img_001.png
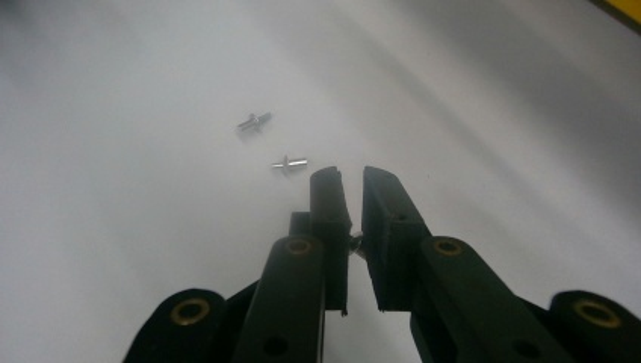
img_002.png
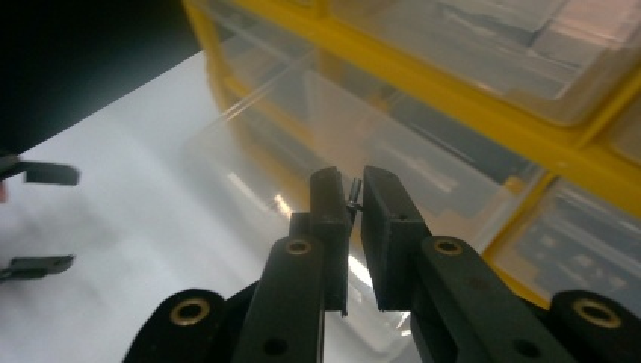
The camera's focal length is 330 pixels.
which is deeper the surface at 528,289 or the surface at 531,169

the surface at 528,289

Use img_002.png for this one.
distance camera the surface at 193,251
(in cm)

32.7 centimetres

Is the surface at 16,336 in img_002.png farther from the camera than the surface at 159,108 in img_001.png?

yes

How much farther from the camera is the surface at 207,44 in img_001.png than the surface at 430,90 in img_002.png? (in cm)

5.6 centimetres

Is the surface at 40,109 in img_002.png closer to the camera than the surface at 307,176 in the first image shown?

no

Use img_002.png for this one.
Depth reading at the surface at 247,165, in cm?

38.1 centimetres

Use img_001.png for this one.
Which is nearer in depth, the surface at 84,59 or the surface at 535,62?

the surface at 535,62

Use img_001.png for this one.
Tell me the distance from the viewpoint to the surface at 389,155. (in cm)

15.9 centimetres

